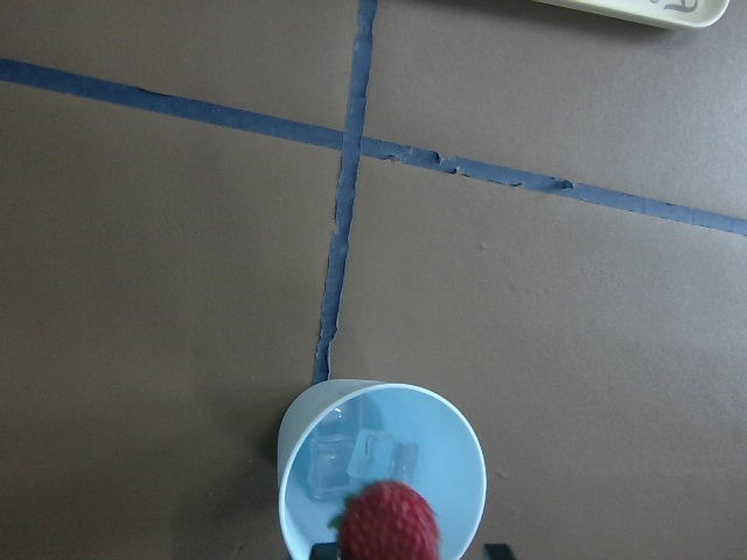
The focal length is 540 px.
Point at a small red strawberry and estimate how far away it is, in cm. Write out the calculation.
Position in the image: (388, 524)
Opposite edges: (339, 520), (434, 520)
Size in the image = 434 - 339 = 95 px
Physical size ≈ 2.9 cm
Depth = focal length · physical size / size in the image = 540 · 2.9 / 95 = 16.5 cm
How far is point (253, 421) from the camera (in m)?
0.259
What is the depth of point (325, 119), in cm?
27.2
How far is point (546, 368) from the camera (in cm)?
30.6
